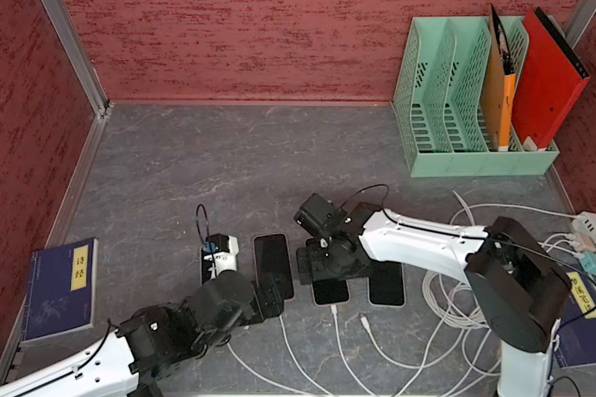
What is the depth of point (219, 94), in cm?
125.8
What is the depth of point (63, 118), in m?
1.087
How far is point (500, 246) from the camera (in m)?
0.546
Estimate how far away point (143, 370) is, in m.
0.525
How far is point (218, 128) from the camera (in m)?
1.183
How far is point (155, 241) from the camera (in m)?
0.972
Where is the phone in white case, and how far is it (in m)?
(382, 292), 0.909 m
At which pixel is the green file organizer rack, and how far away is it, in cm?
(444, 114), 117.5 cm
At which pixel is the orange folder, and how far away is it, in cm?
(501, 100), 91.3 cm
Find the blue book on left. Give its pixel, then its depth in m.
(61, 286), 0.887 m
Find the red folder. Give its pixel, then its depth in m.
(540, 108), 0.950 m
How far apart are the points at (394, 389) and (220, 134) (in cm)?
70.6
